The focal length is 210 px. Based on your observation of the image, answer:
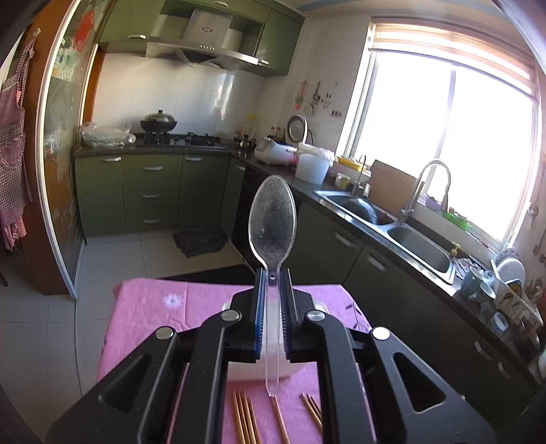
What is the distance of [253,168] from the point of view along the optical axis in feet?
4.560

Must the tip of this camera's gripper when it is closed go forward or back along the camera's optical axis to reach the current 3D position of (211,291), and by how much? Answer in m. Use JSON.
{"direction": "forward", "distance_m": 0.319}

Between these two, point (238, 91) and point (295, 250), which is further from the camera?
point (238, 91)

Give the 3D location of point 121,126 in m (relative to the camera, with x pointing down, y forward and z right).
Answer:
(-0.822, 1.305, -1.262)

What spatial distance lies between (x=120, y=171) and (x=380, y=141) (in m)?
1.913

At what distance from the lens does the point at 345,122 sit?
4.575ft

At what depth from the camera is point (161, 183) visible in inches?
56.75

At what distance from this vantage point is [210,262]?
159.7 cm

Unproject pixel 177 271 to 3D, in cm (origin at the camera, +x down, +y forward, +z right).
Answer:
(34.6, 141.3, -69.1)

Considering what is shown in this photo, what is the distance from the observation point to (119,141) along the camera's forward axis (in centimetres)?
115.9

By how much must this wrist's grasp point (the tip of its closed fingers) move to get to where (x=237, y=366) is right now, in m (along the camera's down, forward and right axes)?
(0.158, 0.103, -0.045)

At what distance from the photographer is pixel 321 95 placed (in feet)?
4.951

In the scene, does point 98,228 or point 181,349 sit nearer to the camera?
point 181,349

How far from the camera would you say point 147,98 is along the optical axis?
1.411 metres

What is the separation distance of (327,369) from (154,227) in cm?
184.0

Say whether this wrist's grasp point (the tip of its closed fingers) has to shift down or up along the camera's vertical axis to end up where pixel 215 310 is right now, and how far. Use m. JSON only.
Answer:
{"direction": "down", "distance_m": 0.146}

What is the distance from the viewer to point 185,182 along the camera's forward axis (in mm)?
1557

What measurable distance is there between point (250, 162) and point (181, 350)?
1.468 m

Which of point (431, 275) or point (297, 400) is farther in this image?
point (431, 275)

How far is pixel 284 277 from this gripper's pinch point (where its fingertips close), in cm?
2.3

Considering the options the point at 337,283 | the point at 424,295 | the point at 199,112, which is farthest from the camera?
the point at 199,112

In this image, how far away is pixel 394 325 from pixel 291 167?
4.011 ft

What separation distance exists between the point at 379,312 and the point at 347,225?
39.5 centimetres

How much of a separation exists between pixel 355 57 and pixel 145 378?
6.260ft

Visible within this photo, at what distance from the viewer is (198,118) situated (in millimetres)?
1806

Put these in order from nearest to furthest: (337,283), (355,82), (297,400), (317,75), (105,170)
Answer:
1. (297,400)
2. (337,283)
3. (105,170)
4. (355,82)
5. (317,75)

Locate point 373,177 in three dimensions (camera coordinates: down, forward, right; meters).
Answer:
(-0.309, 1.245, 0.675)
